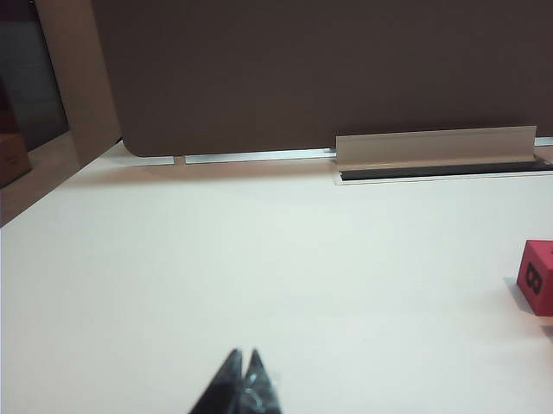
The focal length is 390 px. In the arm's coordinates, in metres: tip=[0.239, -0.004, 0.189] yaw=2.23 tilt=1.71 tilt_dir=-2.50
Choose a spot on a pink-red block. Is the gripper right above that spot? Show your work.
Pink-red block: pixel (539, 275)
Spot straight below the gripper: below the picture
Error right in the picture ≈ 0.223 m
Error up in the picture ≈ 0.228 m
Picture right, in the arm's axes = (cos(yaw), sin(yaw)) = (cos(2.23), sin(2.23)) = (-0.612, 0.790)
Picture up, in the arm's axes = (-sin(yaw), cos(yaw)) = (-0.790, -0.612)
Move = error right × picture right + error up × picture up = 0.223 × (-0.612, 0.790) + 0.228 × (-0.790, -0.612) = (-0.317, 0.037) m
Goal = tip + move = (0.239, -0.004) + (-0.317, 0.037) = (-0.078, 0.033) m
Length of the move = √((-0.317)² + 0.037²) = 0.319 m
Lined up (within 0.02 m)? 0.319 ≥ 0.02, so no
